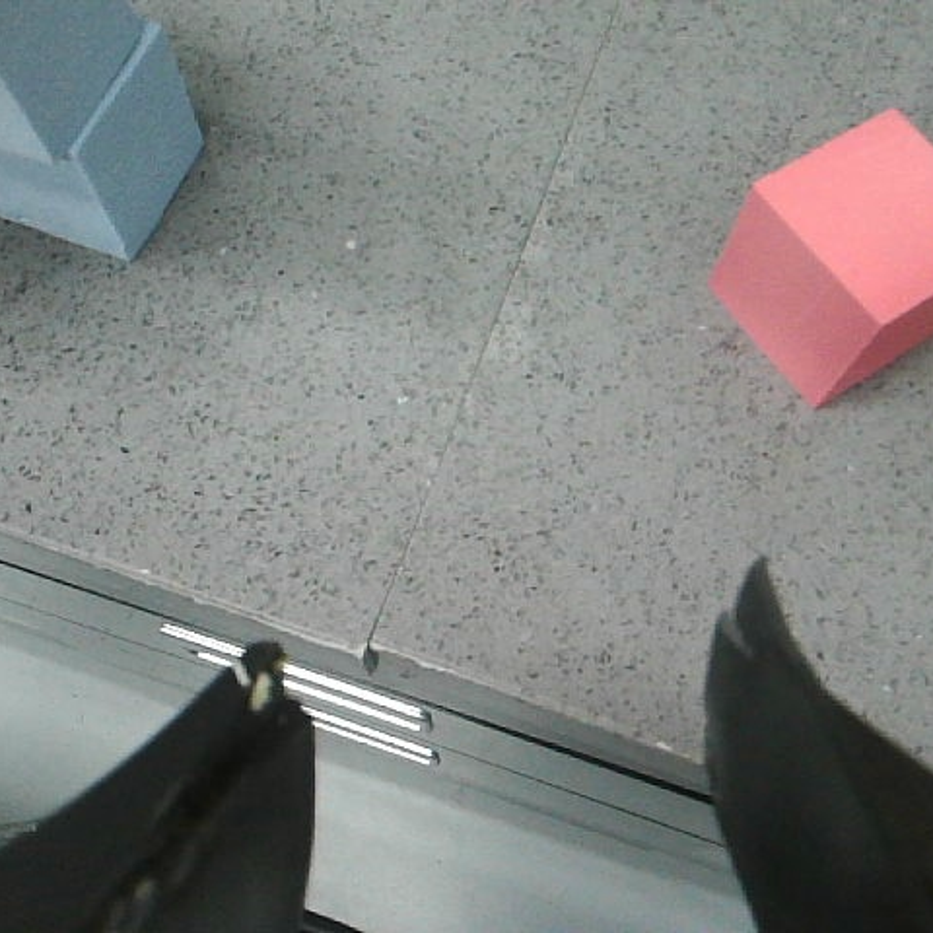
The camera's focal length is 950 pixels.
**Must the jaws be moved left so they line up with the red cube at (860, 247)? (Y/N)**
N.

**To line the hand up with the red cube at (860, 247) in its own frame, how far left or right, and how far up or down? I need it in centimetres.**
Right 11.1 cm / up 2.4 cm.

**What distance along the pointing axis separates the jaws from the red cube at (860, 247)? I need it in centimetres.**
Around 20.1 cm.

